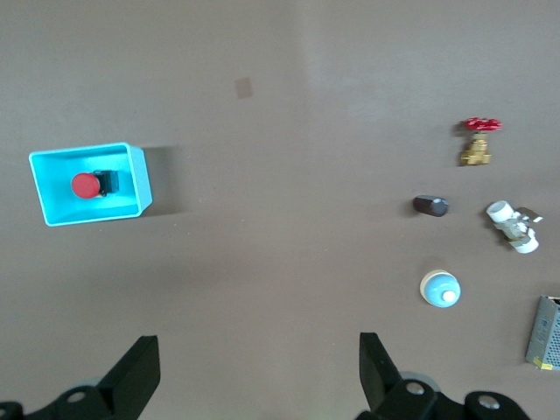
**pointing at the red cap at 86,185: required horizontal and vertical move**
27.1 centimeters to the left; 7.4 centimeters up

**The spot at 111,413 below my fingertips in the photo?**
yes

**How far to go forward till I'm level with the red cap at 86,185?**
32.5 centimeters

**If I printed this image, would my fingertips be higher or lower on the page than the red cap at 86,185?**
lower

